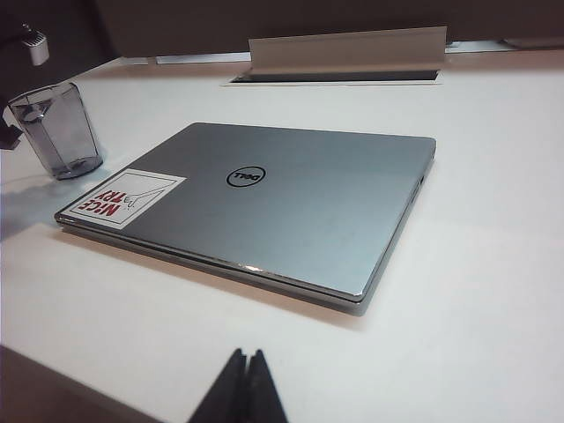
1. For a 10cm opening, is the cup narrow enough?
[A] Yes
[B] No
[A]
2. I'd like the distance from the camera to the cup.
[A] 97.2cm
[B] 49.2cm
[B]
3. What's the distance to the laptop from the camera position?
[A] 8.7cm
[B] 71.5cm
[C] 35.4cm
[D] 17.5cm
[C]
